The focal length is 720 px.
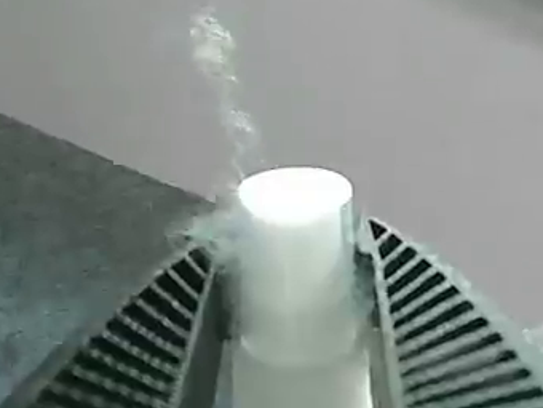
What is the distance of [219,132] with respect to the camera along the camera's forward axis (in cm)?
50.4

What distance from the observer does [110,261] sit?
43.6cm

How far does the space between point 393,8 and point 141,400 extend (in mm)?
403

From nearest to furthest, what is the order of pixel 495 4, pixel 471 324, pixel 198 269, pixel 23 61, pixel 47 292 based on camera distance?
pixel 471 324 < pixel 198 269 < pixel 47 292 < pixel 495 4 < pixel 23 61

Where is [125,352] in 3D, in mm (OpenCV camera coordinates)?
(-20, 20, 101)

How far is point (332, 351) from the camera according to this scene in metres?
0.122

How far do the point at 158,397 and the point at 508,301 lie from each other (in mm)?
489

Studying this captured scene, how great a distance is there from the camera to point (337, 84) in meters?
0.480

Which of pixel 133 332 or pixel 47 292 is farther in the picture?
pixel 47 292

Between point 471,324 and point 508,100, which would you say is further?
point 508,100

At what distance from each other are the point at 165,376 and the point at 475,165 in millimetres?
429

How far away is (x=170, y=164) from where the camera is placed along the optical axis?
52.0cm

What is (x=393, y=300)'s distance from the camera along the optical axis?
103mm

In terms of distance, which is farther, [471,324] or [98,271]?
[98,271]

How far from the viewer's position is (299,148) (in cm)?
50.2

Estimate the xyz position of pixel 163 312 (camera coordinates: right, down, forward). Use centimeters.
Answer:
(-1.6, 1.6, 11.2)

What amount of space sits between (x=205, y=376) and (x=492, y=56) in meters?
0.403

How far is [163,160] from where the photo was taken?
0.519 meters

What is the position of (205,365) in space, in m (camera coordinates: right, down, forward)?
(-0.010, 0.024, 0.110)

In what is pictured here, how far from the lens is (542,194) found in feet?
1.644

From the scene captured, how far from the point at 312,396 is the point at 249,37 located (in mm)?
378

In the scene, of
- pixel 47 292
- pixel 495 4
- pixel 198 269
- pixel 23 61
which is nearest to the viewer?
pixel 198 269

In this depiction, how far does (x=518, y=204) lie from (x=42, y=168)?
32.8 cm
